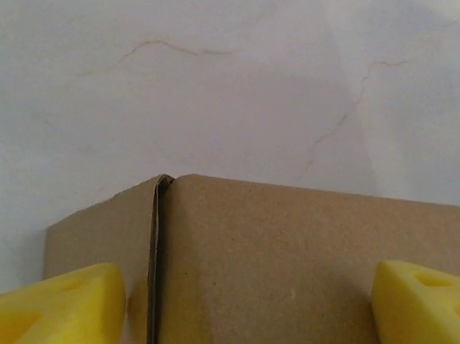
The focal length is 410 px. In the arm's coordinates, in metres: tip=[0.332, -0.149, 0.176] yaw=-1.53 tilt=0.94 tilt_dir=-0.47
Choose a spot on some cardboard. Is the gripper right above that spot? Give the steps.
Cardboard: pixel (255, 276)
Going straight down, the gripper lands at: (248, 282)
Offset right in the image ≈ -0.004 m
Offset up in the image ≈ 0.002 m
Image right, in the arm's axes = (cos(yaw), sin(yaw)) = (cos(-1.53), sin(-1.53)) = (0.041, -0.999)
Image up, in the arm's axes = (-sin(yaw), cos(yaw)) = (0.999, 0.041)
Move = offset right × image right + offset up × image up = -0.004 × (0.041, -0.999) + 0.002 × (0.999, 0.041) = (0.002, 0.004) m
New position = tip + move = (0.332, -0.149) + (0.002, 0.004) = (0.334, -0.145) m
Length of the move = √(0.002² + 0.004²) = 0.004 m
Lined up (within 0.02 m)? 0.004 < 0.02, so yes
